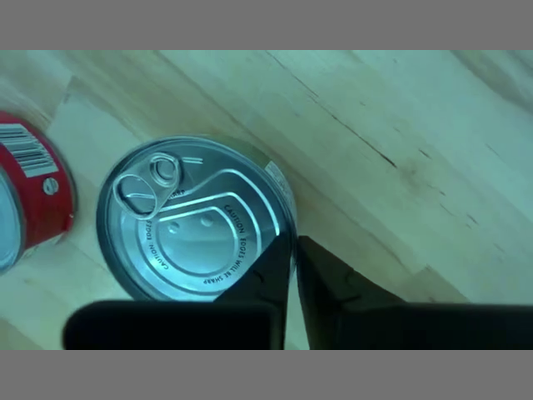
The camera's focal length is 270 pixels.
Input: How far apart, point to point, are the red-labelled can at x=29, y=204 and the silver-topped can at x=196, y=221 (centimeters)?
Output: approx. 8.3 cm
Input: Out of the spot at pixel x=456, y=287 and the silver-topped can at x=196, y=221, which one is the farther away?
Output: the spot at pixel x=456, y=287
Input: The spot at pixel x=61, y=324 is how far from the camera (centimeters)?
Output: approx. 17.0 cm
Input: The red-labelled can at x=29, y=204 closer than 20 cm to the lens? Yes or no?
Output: yes
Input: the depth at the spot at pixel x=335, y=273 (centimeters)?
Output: approx. 7.3 cm
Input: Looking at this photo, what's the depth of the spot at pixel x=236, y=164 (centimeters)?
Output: approx. 10.0 cm
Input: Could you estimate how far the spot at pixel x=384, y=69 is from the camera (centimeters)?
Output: approx. 10.4 cm
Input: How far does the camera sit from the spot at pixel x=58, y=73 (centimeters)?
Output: approx. 12.2 cm
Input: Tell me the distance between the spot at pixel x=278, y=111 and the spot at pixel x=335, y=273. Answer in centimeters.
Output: approx. 7.2 cm
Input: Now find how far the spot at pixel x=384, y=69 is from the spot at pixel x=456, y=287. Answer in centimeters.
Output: approx. 10.5 cm
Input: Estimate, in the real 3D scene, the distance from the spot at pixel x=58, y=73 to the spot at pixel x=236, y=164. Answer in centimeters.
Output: approx. 9.7 cm
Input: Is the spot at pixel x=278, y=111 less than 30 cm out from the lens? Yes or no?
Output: yes
